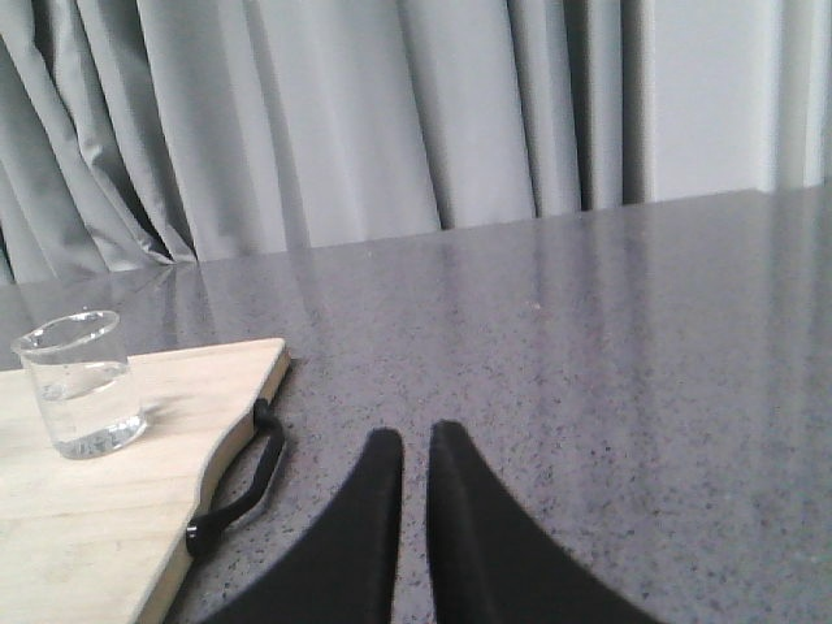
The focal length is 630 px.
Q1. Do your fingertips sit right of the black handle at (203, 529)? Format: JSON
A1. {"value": true}

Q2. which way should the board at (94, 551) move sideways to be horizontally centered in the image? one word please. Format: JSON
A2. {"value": "right"}

